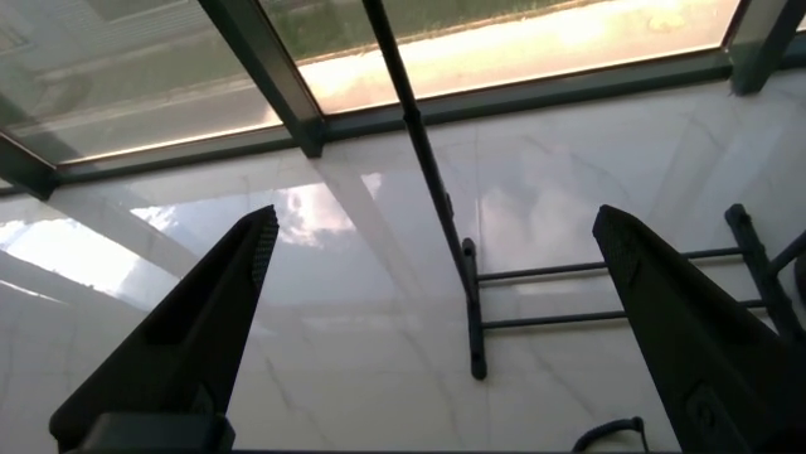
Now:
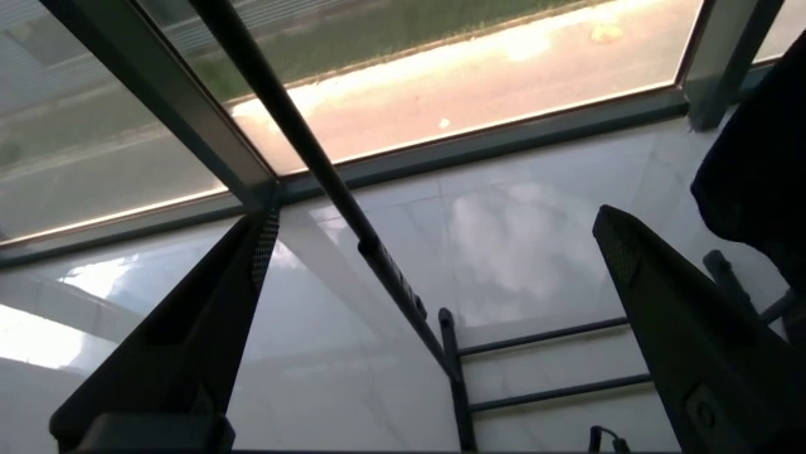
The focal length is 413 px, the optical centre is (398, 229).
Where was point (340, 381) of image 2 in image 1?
[367, 292]
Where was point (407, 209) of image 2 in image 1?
[443, 151]
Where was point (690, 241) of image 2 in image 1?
[713, 196]
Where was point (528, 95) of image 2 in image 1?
[570, 51]
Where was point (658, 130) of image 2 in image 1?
[696, 93]
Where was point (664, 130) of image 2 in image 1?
[702, 93]
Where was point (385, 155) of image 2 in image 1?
[428, 102]
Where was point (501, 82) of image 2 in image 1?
[545, 36]
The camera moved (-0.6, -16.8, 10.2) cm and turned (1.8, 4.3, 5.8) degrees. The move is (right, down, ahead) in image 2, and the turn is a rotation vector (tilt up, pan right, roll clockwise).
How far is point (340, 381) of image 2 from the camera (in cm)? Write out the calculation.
Match in image 1: (367, 292)
Lens distortion: small
Without the rotation = (367, 292) rotated by (-1.8, -4.3, -5.8) degrees = (343, 310)
Shift in y = 310 − 381 = -71 px
Pixels from centre = 310 − 229 = 81 px
Depth = (focal length × move down − pixels from centre × move ahead) ÷ shift = (413 × (-16.8) − 81 × 10.2) ÷ (-71) = (-6938.4 − 826.2) ÷ (-71) = -7764.6 ÷ (-71) = 109.4 cm
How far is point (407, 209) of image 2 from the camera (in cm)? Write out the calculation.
Match in image 1: (443, 151)
Lens distortion: small
Without the rotation = (443, 151) rotated by (-1.8, -4.3, -5.8) degrees = (404, 162)
Shift in y = 162 − 209 = -47 px
Pixels from centre = 162 − 229 = -67 px
Depth = (focal length × move down − pixels from centre × move ahead) ÷ shift = (413 × (-16.8) − (-67) × 10.2) ÷ (-47) = (-6938.4 − (-683.4)) ÷ (-47) = -6255 ÷ (-47) = 133.1 cm
